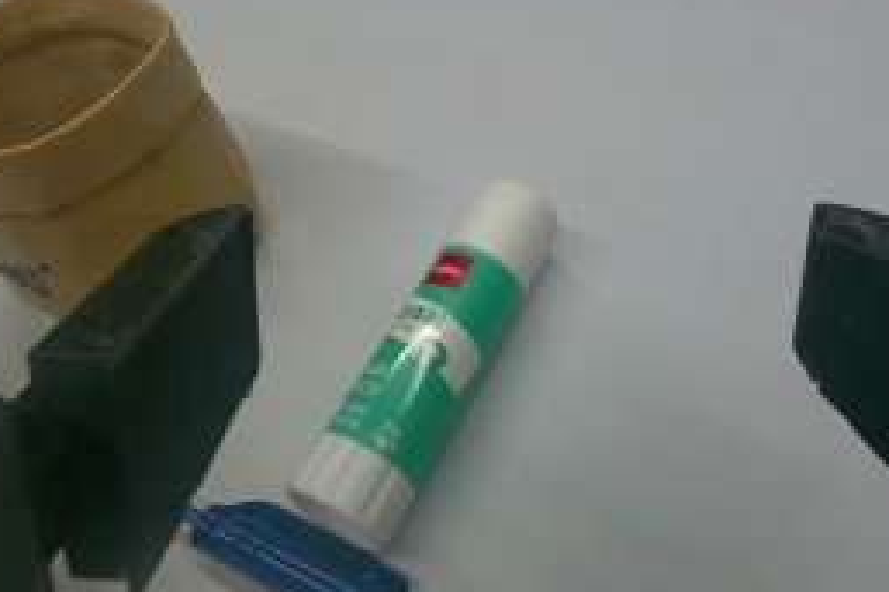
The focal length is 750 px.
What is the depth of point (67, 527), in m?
0.067
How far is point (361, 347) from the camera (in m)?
0.204
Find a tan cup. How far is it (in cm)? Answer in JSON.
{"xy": [91, 154], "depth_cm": 16.8}
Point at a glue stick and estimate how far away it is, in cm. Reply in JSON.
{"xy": [382, 444], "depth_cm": 15.9}
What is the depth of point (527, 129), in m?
0.254
